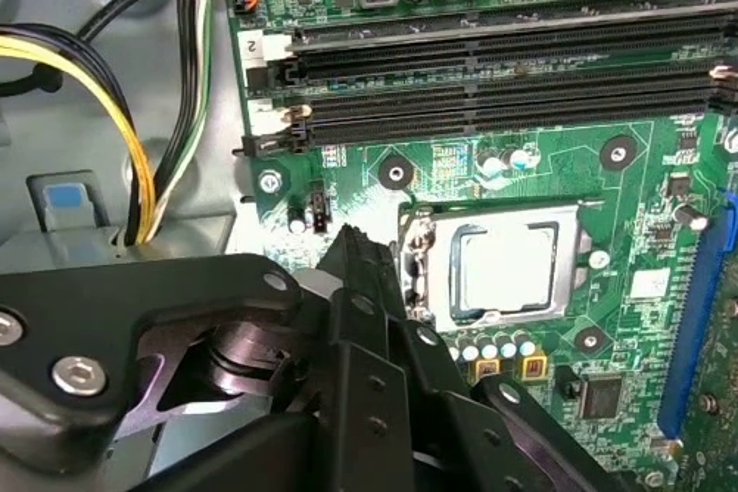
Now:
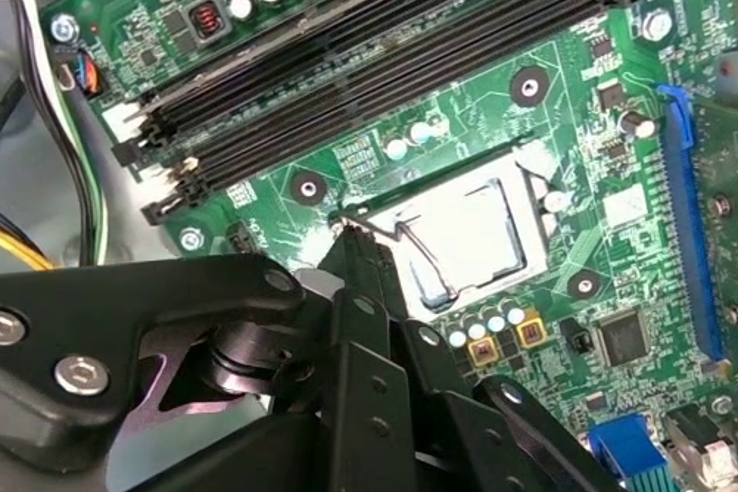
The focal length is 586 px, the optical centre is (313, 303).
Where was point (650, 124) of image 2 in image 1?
[704, 221]
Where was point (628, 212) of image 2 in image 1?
[649, 290]
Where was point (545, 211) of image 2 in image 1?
[584, 265]
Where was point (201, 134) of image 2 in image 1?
[320, 88]
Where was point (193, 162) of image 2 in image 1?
[307, 110]
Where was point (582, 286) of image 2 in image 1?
[588, 341]
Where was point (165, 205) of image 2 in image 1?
[268, 141]
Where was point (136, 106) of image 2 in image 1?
[282, 39]
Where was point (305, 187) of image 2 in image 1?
[394, 171]
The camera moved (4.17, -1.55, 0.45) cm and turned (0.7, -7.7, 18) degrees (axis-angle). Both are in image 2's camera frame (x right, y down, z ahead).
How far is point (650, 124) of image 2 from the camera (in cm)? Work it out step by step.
Match in image 1: (704, 221)
Lens distortion: small
With the camera's turn undone = (704, 221) rotated by (-0.7, 7.7, -18) degrees = (777, 79)
Disparity in x = 777 − 650 = 127 px
Pixels from centre = 777 − 313 = 464 px
Depth = (focal length × move right − pixels from centre × move ahead) / disparity = (586 × 4.17 − 464 × 0.45) / 127 = (2443.62 − 208.8) / 127 = 2234.82 / 127 = 17.6 cm
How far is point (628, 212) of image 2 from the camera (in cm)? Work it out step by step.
Match in image 1: (649, 290)
Lens distortion: small
With the camera's turn undone = (649, 290) rotated by (-0.7, 7.7, -18) degrees = (739, 171)
Disparity in x = 739 − 628 = 111 px
Pixels from centre = 739 − 313 = 426 px
Depth = (focal length × move right − pixels from centre × move ahead) / disparity = (586 × 4.17 − 426 × 0.45) / 111 = (2443.62 − 191.7) / 111 = 2251.92 / 111 = 20.3 cm
